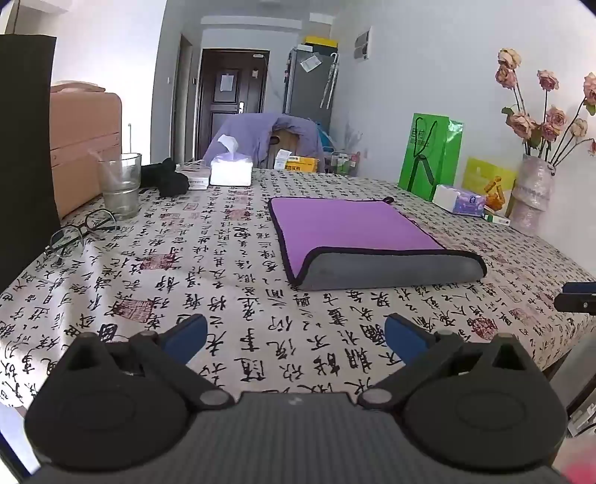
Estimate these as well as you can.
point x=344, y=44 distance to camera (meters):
2.56
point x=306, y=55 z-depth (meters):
2.72
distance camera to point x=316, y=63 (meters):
2.79
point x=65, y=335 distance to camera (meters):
0.18
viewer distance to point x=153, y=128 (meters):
2.54
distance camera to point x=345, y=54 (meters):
2.54
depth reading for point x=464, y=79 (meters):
0.95
